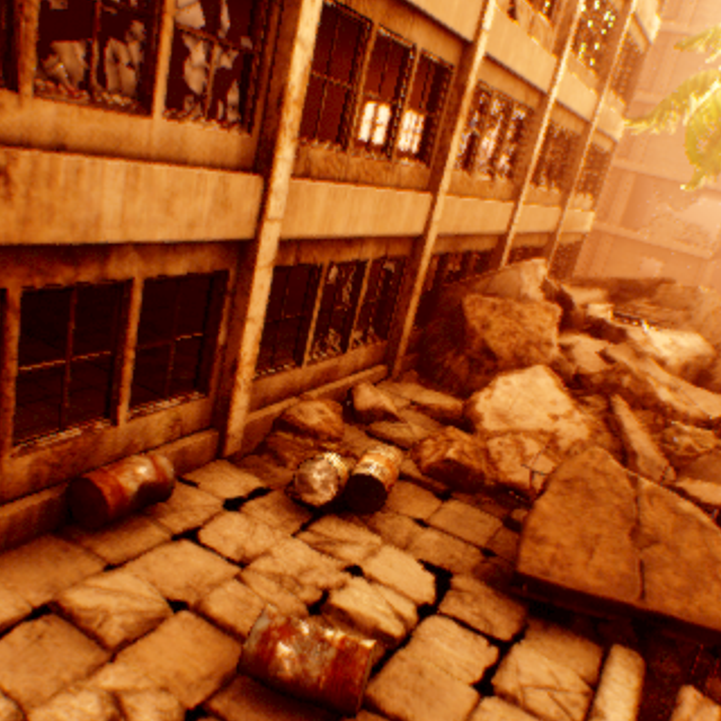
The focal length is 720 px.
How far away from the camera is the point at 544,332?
13410mm

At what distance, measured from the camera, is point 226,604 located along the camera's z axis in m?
6.14

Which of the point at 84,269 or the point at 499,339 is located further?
the point at 499,339

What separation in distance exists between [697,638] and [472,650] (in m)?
2.43

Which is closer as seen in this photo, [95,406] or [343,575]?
[343,575]

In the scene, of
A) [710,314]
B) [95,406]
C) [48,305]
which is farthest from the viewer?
[710,314]

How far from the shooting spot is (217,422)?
8.94m

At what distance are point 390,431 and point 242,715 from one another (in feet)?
20.5

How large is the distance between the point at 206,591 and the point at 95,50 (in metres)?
4.65

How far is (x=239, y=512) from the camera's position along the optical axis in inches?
311

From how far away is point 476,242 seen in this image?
15.7 meters

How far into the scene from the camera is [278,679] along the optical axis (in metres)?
5.05

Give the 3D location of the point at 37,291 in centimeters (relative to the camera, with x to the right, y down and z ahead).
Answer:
(-271, -55, 606)

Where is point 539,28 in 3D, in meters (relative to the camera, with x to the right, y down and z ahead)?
(3.48, -6.40, 14.71)

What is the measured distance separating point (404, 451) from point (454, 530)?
202cm

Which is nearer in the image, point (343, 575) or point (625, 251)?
point (343, 575)

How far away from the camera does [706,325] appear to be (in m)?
17.3

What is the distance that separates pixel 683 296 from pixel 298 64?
12140mm

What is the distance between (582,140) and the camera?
20.7m

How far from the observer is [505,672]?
6195mm

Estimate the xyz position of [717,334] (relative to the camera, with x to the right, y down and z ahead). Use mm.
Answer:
(9087, -581, 18641)

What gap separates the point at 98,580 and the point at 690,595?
5.79 metres

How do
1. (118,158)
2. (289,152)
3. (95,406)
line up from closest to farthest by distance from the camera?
(118,158), (289,152), (95,406)
